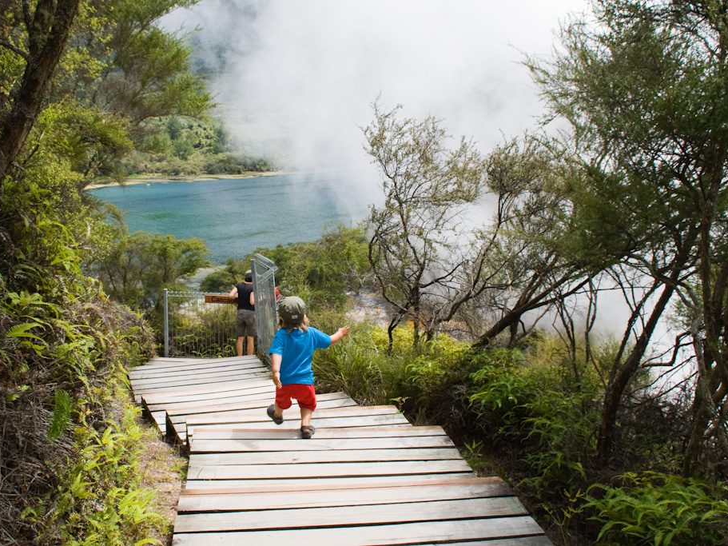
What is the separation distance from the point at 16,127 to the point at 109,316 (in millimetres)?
1702

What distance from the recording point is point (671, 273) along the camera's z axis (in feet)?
13.3

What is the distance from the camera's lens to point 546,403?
4.90 metres

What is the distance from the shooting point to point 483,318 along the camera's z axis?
27.8ft

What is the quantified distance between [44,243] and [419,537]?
9.89 ft

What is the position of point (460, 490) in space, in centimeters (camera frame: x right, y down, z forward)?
(58, 129, 359)

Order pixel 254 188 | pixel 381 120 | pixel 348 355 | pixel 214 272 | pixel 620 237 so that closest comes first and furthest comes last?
pixel 620 237
pixel 348 355
pixel 381 120
pixel 214 272
pixel 254 188

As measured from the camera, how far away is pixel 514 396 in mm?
5111

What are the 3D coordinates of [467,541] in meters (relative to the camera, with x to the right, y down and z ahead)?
(0.53, 1.37, 3.08)

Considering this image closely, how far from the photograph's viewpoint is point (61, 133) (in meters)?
6.22

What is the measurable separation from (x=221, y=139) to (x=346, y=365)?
91.5 feet

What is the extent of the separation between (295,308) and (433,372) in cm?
194

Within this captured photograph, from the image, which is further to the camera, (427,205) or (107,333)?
(427,205)

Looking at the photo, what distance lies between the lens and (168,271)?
49.1ft

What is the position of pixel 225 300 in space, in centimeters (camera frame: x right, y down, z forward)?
(-248, 49, 1081)

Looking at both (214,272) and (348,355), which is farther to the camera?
(214,272)

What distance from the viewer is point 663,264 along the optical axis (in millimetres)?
4026

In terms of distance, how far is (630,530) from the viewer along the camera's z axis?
3.25 m

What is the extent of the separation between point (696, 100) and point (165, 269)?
1355 cm

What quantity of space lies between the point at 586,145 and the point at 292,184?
26262mm

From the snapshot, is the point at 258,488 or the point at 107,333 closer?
the point at 258,488

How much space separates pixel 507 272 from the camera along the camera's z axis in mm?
7134

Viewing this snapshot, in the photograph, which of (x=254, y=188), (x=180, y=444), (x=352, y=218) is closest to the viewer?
(x=180, y=444)
